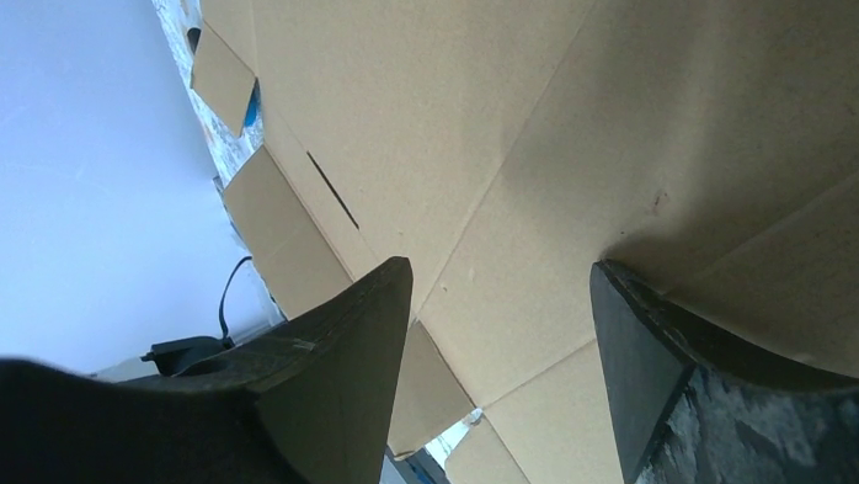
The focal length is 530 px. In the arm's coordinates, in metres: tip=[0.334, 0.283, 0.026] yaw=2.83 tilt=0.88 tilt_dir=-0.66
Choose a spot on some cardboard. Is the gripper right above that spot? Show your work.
Cardboard: at (468, 459)
Going straight down, the gripper lands at: (553, 235)
Error right in the picture ~ -0.057 m
Error up in the picture ~ -0.203 m
Picture right, in the arm's axes = (cos(yaw), sin(yaw)) = (cos(2.83), sin(2.83)) = (-0.952, 0.307)
Picture up, in the arm's axes = (-sin(yaw), cos(yaw)) = (-0.307, -0.952)
Move = error right * picture right + error up * picture up = -0.057 * (-0.952, 0.307) + (-0.203) * (-0.307, -0.952) = (0.117, 0.176) m
Goal = tip + move = (0.334, 0.283) + (0.117, 0.176) = (0.451, 0.459) m
Distance to move = sqrt(0.117**2 + 0.176**2) = 0.211 m
Lined up (within 0.02 m)? 0.211 >= 0.02, so no
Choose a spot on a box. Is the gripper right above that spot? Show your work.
Box: at (581, 80)
Going straight down, the gripper lands at: (553, 235)
Error right in the picture ~ 0.007 m
Error up in the picture ~ 0.052 m
Picture right, in the arm's axes = (cos(yaw), sin(yaw)) = (cos(2.83), sin(2.83)) = (-0.952, 0.307)
Picture up, in the arm's axes = (-sin(yaw), cos(yaw)) = (-0.307, -0.952)
Move = error right * picture right + error up * picture up = 0.007 * (-0.952, 0.307) + 0.052 * (-0.307, -0.952) = (-0.023, -0.047) m
Goal = tip + move = (0.334, 0.283) + (-0.023, -0.047) = (0.311, 0.236) m
Distance to move = sqrt((-0.023)**2 + (-0.047)**2) = 0.052 m
Lined up (within 0.02 m)? 0.052 >= 0.02, so no
